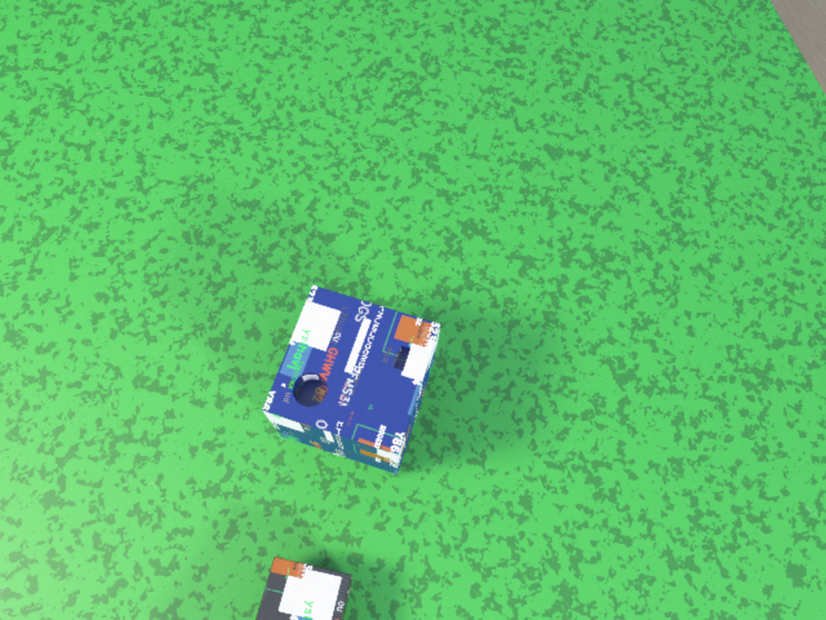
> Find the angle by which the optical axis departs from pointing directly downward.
about 21°
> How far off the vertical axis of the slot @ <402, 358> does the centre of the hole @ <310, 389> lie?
about 0.05 m
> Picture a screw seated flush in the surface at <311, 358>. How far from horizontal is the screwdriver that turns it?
about 90°
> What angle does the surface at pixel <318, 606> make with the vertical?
about 79°
